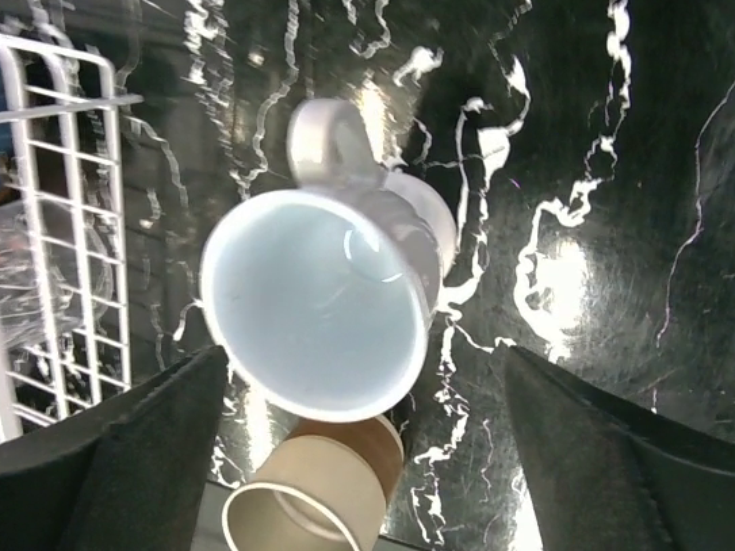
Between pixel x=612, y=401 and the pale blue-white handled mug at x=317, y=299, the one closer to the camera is pixel x=612, y=401.
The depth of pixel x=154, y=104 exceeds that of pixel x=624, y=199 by 0.068 metres.
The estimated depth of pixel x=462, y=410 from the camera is 0.287 metres.
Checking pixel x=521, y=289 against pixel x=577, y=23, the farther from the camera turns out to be pixel x=521, y=289.
